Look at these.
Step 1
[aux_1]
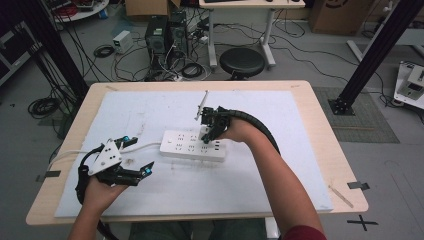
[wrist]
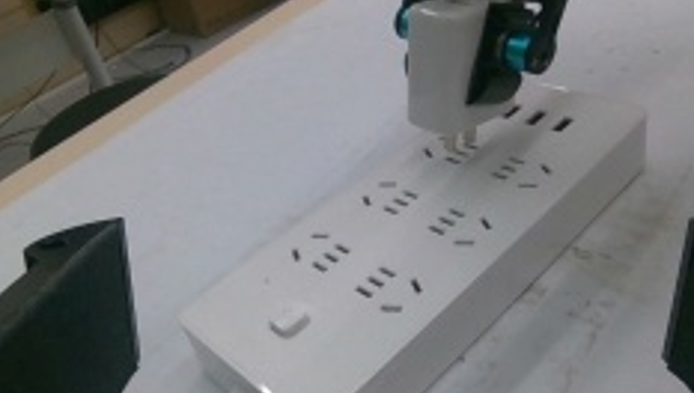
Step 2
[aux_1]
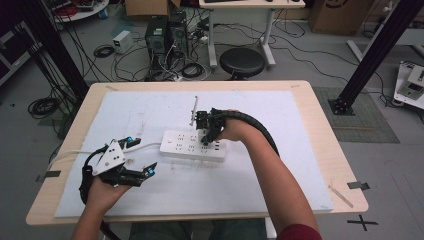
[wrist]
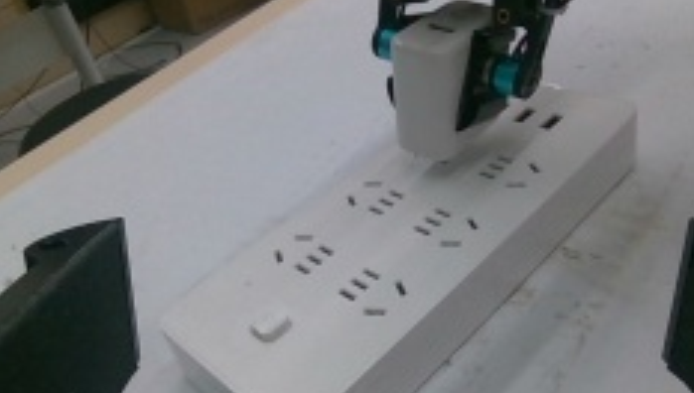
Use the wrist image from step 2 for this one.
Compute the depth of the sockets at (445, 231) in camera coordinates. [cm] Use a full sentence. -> The estimated depth of the sockets at (445, 231) from the camera is 24.9 centimetres.
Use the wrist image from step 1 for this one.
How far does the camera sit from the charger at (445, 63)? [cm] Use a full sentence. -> The camera is separated from the charger at (445, 63) by 25.9 centimetres.
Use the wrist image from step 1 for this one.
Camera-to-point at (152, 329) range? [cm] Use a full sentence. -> The distance from the camera to the point at (152, 329) is 29.0 centimetres.
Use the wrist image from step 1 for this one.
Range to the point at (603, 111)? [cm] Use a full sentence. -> The point at (603, 111) has a depth from the camera of 30.4 centimetres.
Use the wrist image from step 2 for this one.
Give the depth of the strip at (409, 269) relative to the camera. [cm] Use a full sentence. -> The strip at (409, 269) lies at roughly 23.5 centimetres from the camera.
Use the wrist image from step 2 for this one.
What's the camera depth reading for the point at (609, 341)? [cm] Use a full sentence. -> The distance between the lens and the point at (609, 341) is 22.4 centimetres.
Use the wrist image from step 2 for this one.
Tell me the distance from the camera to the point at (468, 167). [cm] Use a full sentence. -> From the lens, the point at (468, 167) is about 28.0 centimetres away.
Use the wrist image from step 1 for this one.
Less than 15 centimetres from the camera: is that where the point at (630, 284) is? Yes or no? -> No.
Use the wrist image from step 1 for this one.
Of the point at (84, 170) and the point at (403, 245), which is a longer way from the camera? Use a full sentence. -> Between the point at (84, 170) and the point at (403, 245), the more distant from the lens is the point at (84, 170).
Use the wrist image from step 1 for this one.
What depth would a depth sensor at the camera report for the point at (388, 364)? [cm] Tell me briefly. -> The scene depth at the point at (388, 364) is 20.7 centimetres.
